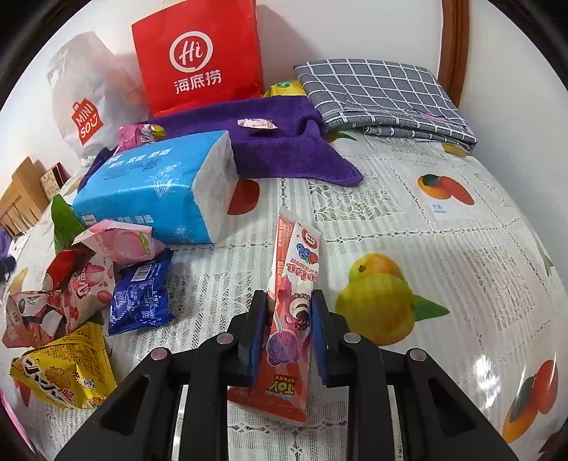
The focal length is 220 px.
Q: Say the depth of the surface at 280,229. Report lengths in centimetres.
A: Around 13.2 centimetres.
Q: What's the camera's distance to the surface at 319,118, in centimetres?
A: Around 22.6 centimetres.
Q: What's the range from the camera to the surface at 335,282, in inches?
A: 5.3 inches.
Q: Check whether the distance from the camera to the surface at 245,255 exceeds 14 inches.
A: no
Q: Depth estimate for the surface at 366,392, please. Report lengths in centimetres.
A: Roughly 5.0 centimetres.
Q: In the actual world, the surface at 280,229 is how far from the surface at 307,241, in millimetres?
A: Estimated: 19 millimetres.
